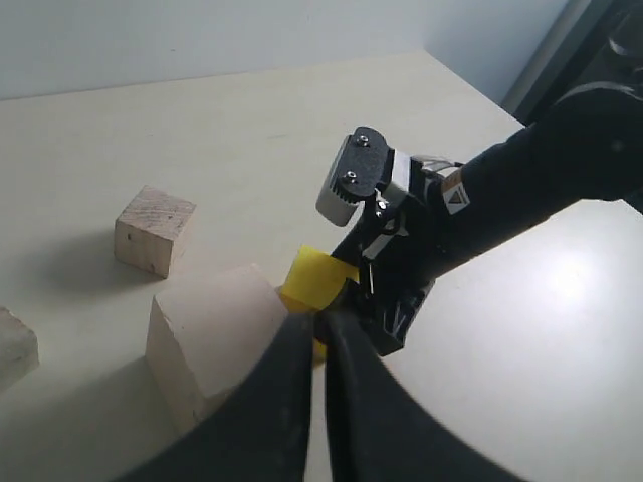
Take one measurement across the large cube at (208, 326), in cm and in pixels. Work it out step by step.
True size: about 10.6 cm
Edge pixels: (156, 383), (259, 273)
Size in pixels = sqrt((259 - 156)^2 + (383 - 273)^2) = 151 px
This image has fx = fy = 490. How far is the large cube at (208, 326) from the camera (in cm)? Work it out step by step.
Distance from the camera = focal length * true size / size in pixels = 490 * 10.6 / 151 = 34.4 cm
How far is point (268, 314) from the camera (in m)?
0.344
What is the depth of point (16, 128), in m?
0.509
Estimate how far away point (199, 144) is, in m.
0.581
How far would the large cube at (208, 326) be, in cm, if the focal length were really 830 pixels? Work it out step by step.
Distance from the camera = focal length * true size / size in pixels = 830 * 10.6 / 151 = 58.3 cm
